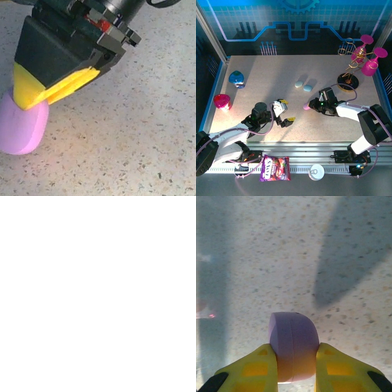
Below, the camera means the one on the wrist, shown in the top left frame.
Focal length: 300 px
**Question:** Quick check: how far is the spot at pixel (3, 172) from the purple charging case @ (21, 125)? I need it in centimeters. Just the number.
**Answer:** 4.5

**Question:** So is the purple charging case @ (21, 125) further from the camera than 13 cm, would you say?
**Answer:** yes

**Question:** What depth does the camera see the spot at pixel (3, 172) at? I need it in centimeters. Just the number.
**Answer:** 25.2

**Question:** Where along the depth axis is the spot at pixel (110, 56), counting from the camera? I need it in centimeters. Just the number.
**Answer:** 24.7

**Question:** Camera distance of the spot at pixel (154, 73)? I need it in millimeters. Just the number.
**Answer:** 351

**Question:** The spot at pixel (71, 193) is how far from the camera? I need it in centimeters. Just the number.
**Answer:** 24.5

